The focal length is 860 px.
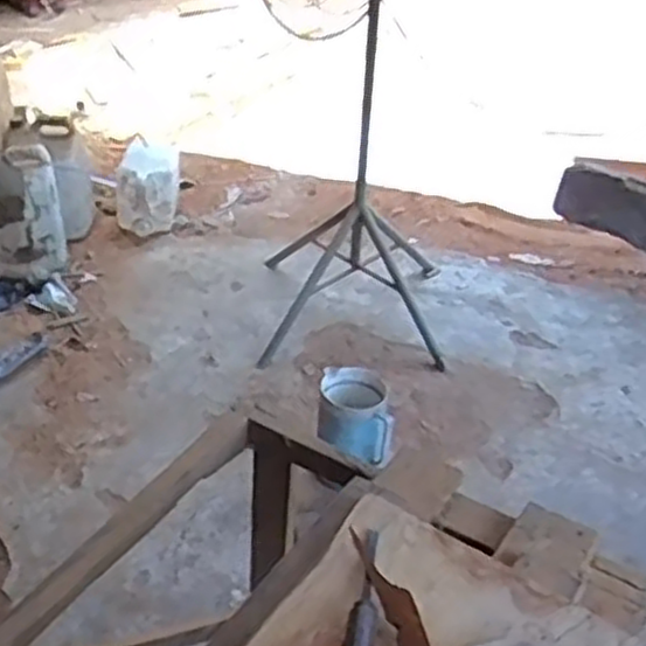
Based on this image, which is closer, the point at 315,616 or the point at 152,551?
the point at 315,616

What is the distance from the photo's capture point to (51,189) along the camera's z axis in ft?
8.084

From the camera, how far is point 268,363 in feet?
7.225

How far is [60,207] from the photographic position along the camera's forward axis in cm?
250.8

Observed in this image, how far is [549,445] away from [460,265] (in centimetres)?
81.7

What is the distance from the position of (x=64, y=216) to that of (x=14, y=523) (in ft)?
3.615

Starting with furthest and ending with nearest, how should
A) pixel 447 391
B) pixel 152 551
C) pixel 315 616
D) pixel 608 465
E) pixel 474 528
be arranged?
1. pixel 447 391
2. pixel 608 465
3. pixel 152 551
4. pixel 474 528
5. pixel 315 616

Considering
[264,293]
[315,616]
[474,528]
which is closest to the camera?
[315,616]

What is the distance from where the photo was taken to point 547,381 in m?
2.279

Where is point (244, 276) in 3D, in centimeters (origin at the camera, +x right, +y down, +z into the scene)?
(-23.6, -13.7, 257.5)

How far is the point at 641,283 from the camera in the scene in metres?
2.785

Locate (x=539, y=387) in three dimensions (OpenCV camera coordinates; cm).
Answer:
(55.7, 17.0, 226.5)

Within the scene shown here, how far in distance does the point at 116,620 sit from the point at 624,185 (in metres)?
1.820

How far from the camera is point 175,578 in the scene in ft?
5.457

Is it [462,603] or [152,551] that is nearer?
[462,603]

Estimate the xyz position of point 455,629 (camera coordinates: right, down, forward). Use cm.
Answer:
(12.6, 29.2, 81.0)

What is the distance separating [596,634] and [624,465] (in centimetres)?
128.6

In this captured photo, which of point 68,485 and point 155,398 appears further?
point 155,398

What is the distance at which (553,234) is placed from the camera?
9.326 feet

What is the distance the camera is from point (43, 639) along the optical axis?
4.953ft

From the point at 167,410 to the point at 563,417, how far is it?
0.968 m

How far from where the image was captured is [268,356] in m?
2.242

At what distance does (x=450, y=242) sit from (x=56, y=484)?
1.529 meters
